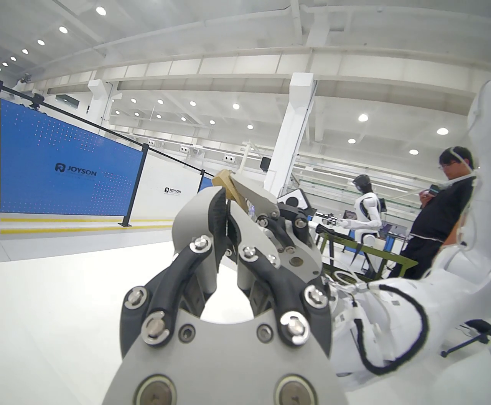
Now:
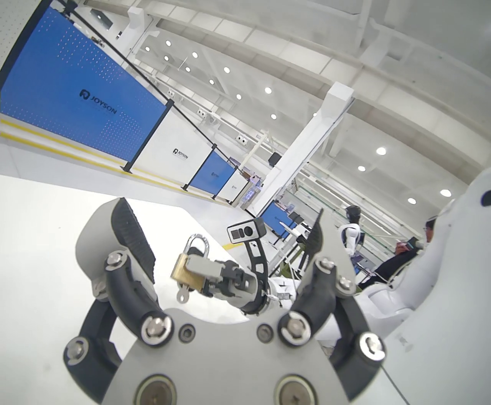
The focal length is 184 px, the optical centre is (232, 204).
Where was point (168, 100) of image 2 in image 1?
[143, 146]
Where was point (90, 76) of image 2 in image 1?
[62, 149]
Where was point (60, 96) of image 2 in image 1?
[40, 176]
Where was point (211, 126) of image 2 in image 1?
[197, 157]
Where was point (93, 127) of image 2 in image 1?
[81, 195]
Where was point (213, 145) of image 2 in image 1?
[201, 171]
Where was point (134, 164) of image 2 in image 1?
[130, 216]
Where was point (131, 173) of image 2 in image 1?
[130, 226]
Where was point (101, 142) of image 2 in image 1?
[93, 207]
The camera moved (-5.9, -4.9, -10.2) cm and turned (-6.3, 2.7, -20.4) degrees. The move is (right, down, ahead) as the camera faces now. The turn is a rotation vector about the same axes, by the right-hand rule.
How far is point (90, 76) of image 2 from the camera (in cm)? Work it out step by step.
Match in image 1: (62, 149)
Lens distortion: too large to triangulate
Depth by eye ≈ 159.7 cm
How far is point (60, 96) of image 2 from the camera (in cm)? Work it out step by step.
Match in image 1: (40, 176)
Lens distortion: too large to triangulate
Depth by eye ≈ 151.4 cm
